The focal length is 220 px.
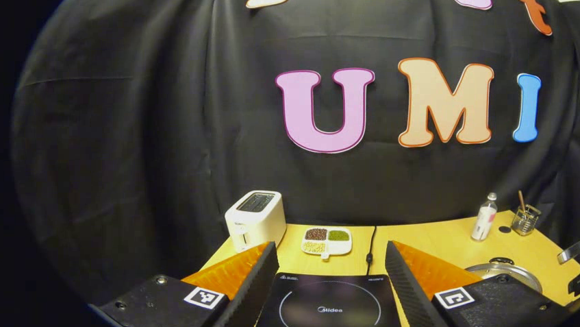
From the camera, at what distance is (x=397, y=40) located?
507 millimetres

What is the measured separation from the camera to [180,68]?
693 mm

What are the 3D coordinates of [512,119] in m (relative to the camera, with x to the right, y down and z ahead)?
(0.747, -0.155, 0.438)

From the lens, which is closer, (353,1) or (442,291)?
(442,291)

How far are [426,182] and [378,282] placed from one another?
0.418m

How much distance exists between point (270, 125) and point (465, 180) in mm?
715

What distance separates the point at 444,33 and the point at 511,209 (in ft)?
2.733

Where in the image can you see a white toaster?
(255, 219)

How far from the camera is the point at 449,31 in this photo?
0.426 metres

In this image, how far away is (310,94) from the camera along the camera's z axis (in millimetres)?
659

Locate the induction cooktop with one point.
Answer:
[329,325]

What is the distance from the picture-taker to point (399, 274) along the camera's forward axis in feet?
0.334

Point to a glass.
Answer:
(524, 221)

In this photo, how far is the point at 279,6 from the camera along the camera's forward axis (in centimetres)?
59.7

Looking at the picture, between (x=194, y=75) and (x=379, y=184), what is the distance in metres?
0.820

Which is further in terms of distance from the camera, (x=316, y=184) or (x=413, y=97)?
(x=316, y=184)

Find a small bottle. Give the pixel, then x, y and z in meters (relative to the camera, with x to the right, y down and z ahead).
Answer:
[485,217], at (0.561, 0.205, 0.439)

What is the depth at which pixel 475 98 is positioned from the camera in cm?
46.5

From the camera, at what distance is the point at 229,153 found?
809 mm

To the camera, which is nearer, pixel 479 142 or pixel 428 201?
pixel 479 142

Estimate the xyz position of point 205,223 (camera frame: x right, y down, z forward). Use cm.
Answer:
(-37.8, 29.7, 87.4)
